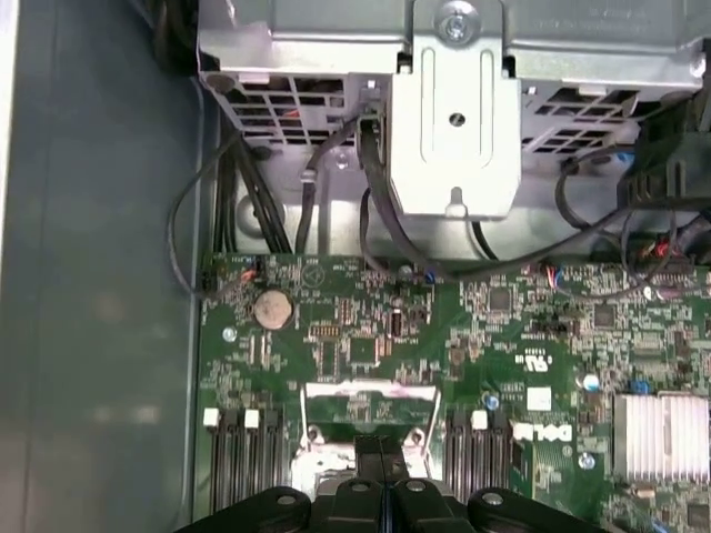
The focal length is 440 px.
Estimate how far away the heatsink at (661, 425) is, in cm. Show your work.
Actual span ≈ 4.4 cm
Edge pixels: (661, 395), (661, 480)
Span in pixels = 480 - 395 = 85 px
Depth = focal length · actual span / span in pixels = 440 · 4.4 / 85 = 22.8 cm
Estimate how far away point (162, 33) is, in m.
0.167
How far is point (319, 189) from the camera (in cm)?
25.7
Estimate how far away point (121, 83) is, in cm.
15.8
